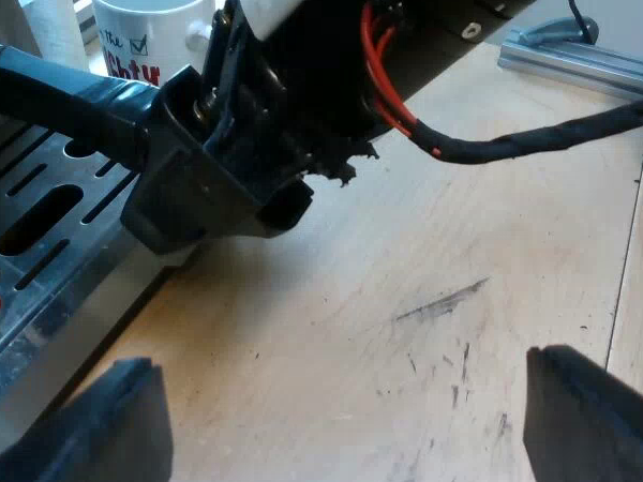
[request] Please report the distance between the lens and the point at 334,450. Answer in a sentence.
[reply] The point at 334,450 lies at roughly 31.7 cm from the camera.
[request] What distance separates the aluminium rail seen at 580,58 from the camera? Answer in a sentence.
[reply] The distance between the camera and the aluminium rail seen at 580,58 comes out to 54.8 cm.
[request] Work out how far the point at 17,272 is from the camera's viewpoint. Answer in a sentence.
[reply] The point at 17,272 is at a depth of 31.4 cm.
